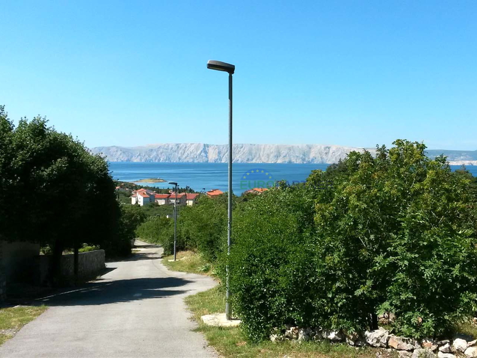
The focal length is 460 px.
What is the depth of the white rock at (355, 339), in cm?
850.0
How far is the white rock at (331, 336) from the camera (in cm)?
860.2
